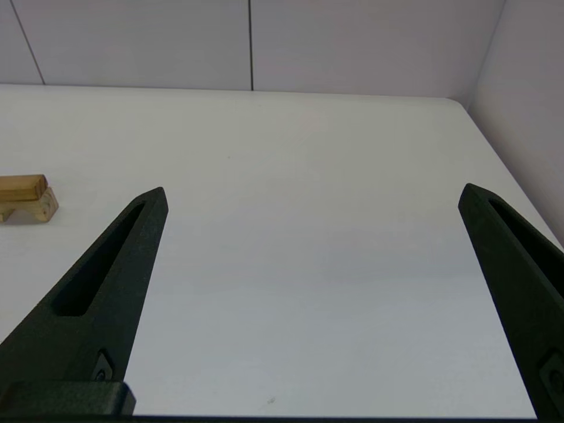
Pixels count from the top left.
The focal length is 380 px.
| the arched block located at (28, 205) depth | 38.1 cm. |
| the rectangular block located at (12, 187) camera depth | 37.1 cm. |
| the point at (74, 42) z-depth | 59.6 cm. |
| distance between the point at (304, 298) and the rectangular block located at (12, 187) | 30.7 cm. |
